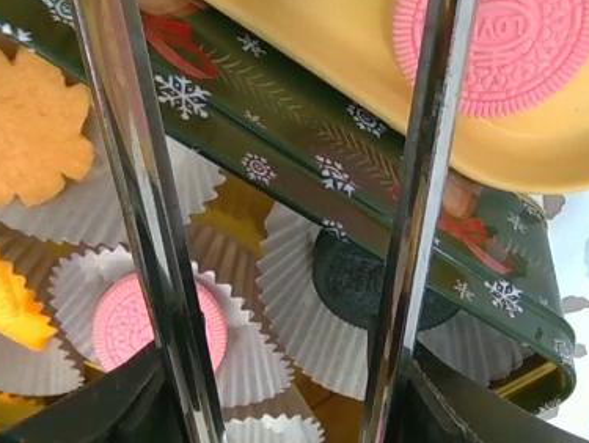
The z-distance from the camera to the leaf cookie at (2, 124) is 15 cm.
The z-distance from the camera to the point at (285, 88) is 14 cm.
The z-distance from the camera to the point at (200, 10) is 13 cm.
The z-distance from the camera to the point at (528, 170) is 16 cm.
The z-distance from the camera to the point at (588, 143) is 15 cm.
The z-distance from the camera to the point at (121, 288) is 20 cm.
